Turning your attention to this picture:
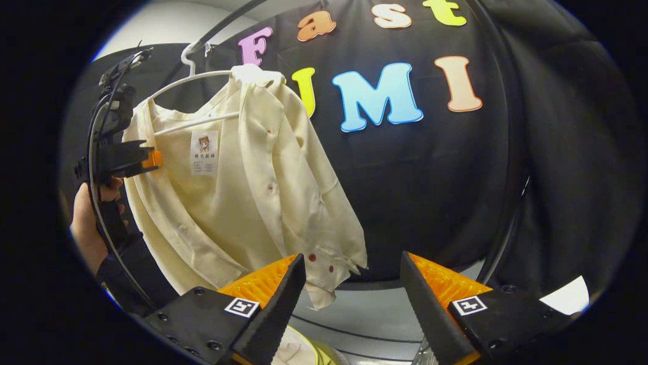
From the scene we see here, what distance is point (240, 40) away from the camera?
0.83 meters

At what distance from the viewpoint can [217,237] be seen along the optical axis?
0.32 m

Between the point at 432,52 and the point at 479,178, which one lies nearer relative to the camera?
the point at 432,52

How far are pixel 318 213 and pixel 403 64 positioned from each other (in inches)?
29.71

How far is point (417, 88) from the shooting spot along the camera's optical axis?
641 millimetres

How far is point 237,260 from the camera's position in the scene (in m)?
0.33

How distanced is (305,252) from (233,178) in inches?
6.87

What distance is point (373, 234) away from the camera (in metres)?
0.93

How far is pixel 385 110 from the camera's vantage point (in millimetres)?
719

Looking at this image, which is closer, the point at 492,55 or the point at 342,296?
the point at 492,55

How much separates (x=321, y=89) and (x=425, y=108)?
1.505 ft

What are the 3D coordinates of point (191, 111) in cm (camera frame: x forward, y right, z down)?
(104.9, -95.1, -53.4)

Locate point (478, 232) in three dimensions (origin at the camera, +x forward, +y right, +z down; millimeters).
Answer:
(779, 810, 326)

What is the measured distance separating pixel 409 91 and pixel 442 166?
388mm

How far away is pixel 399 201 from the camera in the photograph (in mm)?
832

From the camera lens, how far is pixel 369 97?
0.72 m

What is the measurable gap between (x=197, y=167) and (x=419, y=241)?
1.00 m

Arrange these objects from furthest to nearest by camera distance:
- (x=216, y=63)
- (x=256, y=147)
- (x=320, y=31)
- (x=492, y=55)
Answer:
(x=216, y=63)
(x=320, y=31)
(x=492, y=55)
(x=256, y=147)

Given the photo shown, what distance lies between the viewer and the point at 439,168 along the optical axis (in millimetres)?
725

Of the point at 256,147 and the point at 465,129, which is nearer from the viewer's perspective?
the point at 256,147

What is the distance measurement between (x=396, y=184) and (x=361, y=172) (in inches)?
6.54

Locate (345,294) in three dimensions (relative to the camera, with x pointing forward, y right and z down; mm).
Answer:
(1065, 106, 818)

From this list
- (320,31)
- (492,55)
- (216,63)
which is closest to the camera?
(492,55)
